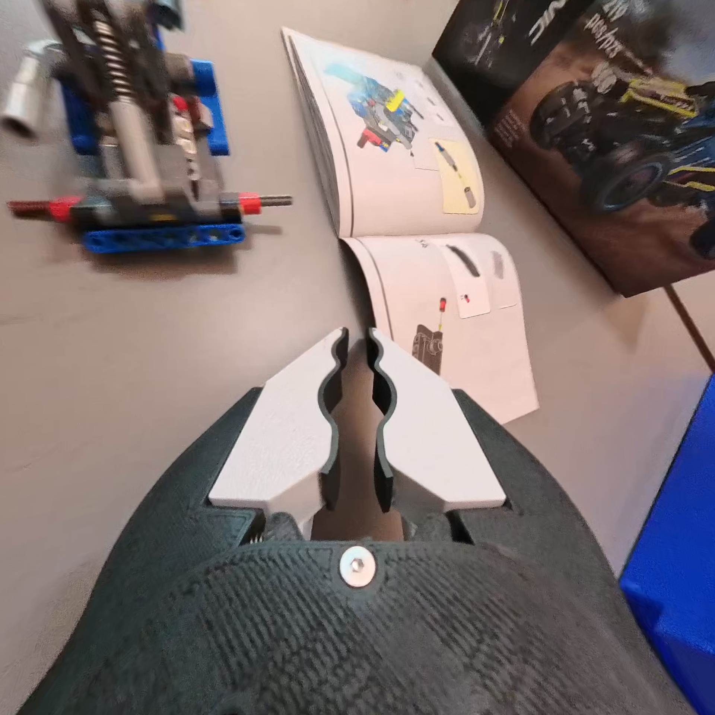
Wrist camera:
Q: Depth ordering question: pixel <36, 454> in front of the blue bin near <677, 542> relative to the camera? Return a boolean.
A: True
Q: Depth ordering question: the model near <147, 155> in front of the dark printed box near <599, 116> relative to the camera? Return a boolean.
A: True
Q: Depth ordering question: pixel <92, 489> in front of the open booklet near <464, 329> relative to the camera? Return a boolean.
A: True
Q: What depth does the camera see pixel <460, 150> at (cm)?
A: 19.4
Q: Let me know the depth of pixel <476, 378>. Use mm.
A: 177
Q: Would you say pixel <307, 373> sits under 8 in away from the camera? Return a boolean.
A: True
